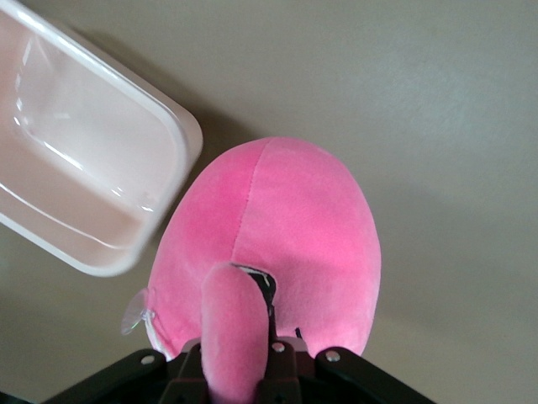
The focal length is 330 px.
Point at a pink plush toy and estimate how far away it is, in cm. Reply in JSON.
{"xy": [277, 208], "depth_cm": 17.6}
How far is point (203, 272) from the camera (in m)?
0.16
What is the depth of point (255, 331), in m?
0.11
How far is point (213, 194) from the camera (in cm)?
18.1
